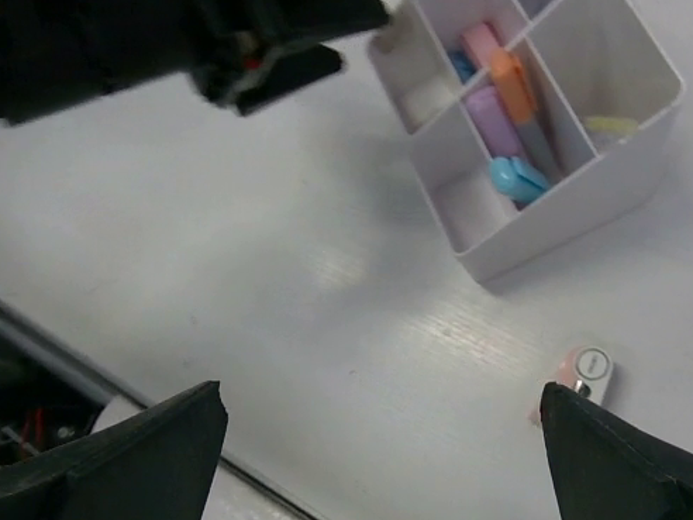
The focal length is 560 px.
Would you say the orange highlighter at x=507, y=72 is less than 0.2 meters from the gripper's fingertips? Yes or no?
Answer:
No.
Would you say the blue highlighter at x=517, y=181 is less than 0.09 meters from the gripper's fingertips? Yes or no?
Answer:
No.
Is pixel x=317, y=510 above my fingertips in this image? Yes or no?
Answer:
No.
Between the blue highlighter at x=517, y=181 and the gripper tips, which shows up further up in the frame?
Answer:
The blue highlighter at x=517, y=181.
